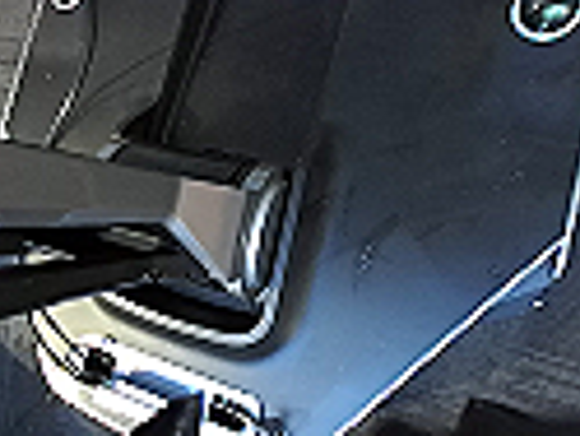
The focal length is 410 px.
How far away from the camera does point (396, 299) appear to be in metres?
0.375

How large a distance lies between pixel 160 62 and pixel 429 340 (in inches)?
16.26

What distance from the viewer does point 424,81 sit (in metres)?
0.390

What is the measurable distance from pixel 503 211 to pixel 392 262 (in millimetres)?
104

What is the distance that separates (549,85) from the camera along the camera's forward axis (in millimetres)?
365

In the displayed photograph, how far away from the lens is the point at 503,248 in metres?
0.360

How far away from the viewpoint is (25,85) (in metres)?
0.510

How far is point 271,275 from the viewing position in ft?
1.231

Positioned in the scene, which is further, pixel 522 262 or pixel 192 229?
pixel 522 262

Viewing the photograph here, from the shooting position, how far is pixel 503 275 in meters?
0.357

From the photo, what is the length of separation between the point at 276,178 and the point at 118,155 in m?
0.149

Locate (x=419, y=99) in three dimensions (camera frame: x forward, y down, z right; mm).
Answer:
(390, -111, 121)

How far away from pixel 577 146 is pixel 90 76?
519mm

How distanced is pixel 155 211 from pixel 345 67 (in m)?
0.263

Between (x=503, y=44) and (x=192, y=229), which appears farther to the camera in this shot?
(x=503, y=44)

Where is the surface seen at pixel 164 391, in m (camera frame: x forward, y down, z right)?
(0.412, 0.182, -0.131)

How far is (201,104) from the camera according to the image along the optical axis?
0.480m

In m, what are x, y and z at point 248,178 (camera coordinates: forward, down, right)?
(0.339, -0.033, -0.036)

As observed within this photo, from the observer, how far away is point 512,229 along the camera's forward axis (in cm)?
36.1

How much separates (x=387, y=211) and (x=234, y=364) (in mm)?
213
